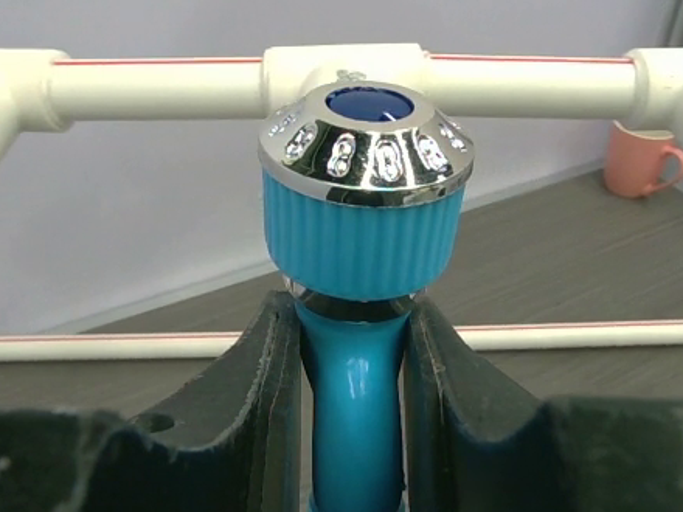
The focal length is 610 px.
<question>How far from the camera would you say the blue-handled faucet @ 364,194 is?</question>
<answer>9.6 cm</answer>
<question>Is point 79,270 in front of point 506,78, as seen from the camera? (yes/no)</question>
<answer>no</answer>
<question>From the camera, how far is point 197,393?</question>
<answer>8.9 cm</answer>
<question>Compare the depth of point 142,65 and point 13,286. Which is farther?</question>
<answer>point 13,286</answer>
